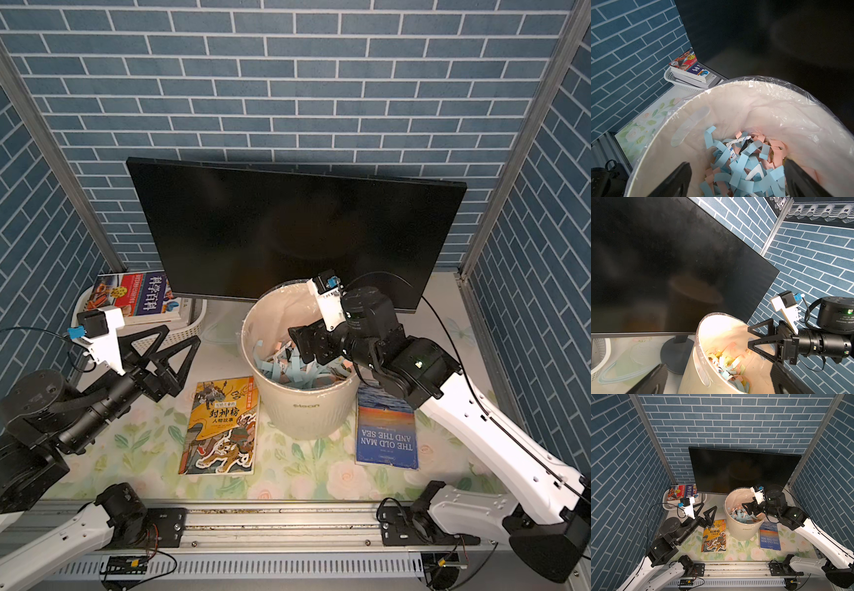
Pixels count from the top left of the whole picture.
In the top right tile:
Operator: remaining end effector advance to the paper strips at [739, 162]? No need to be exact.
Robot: 5 inches.
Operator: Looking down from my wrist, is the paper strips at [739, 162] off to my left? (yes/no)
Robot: No.
